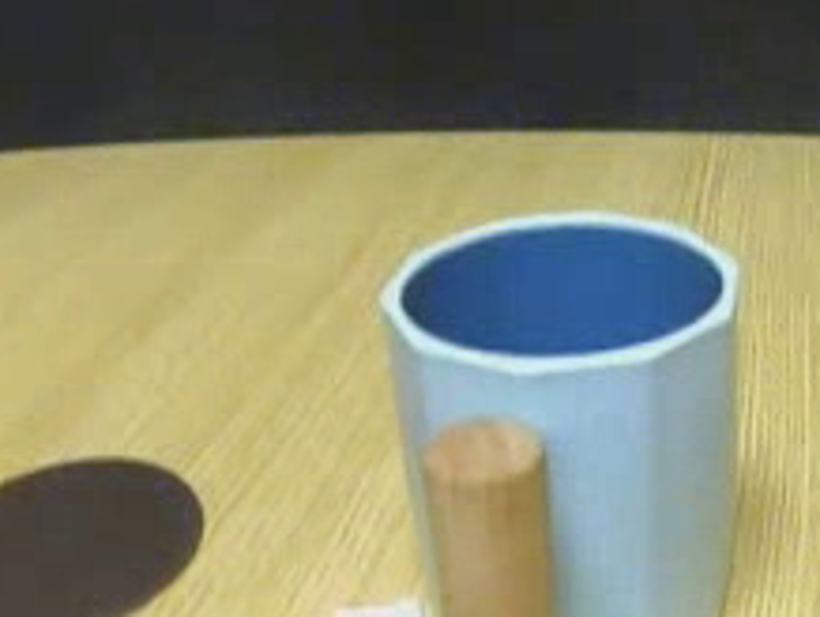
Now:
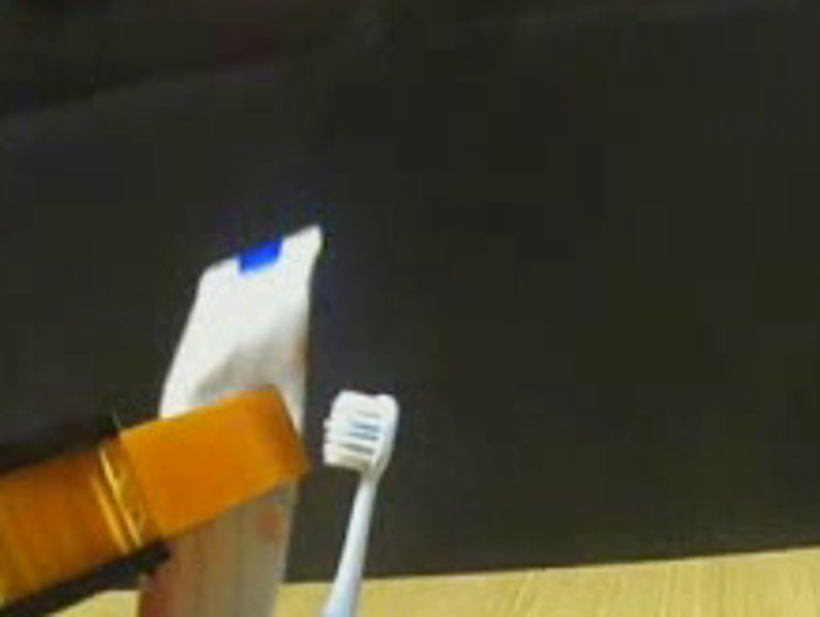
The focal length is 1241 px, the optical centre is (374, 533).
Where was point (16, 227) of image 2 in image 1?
out of view
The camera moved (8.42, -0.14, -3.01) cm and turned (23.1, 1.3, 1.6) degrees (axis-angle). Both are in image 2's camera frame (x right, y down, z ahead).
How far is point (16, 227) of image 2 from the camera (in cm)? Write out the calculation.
In image 1: out of view, so can't triangulate
Estimated depth ≈ 64.5 cm
